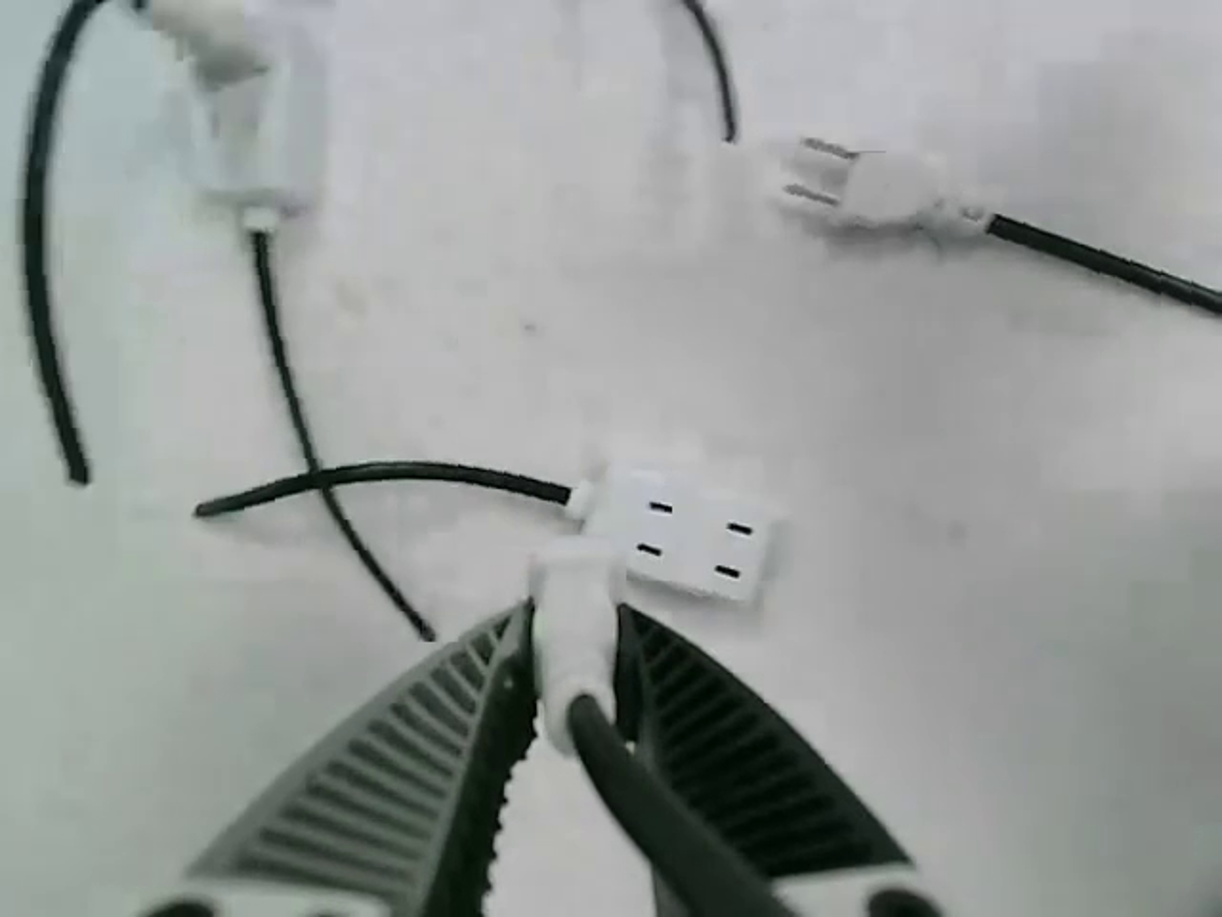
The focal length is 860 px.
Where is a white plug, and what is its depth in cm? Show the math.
Pixel: (884, 190)
Endpoints: (791, 176), (990, 210)
Span in the image = √((990 - 791)² + (210 - 176)²) = 202 px
True span ≈ 5.3 cm
Distance = focal length · true span / span in the image = 860 · 5.3 / 202 = 22.6 cm
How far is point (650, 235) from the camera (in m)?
0.249
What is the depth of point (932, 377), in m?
0.238
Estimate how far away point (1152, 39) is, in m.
0.221
